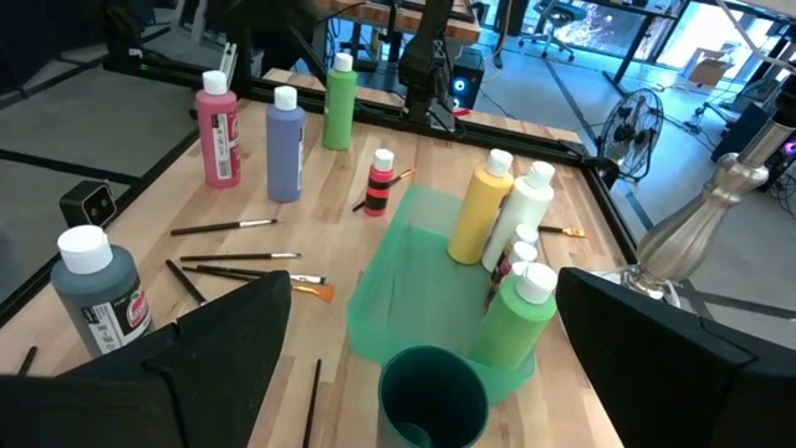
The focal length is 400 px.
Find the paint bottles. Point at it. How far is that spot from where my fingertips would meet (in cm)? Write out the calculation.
Where the fingertips would meet: at (435, 288), depth ≈ 10.9 cm
Paint bottles: at (285, 142), depth ≈ 52.8 cm
Forward = object depth - fingertip depth = 52.8 - 10.9 = 41.9 cm
Right of the fingertips ≈ -15.6 cm
Down from the fingertips ≈ -12.0 cm
Straight-line distance = √(forward² + right² + down²) = √(41.9² + (-15.6)² + (-12.0)²) = 46.3 cm
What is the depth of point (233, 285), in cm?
46.5
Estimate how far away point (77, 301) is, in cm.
27.7
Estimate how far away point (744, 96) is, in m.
3.592
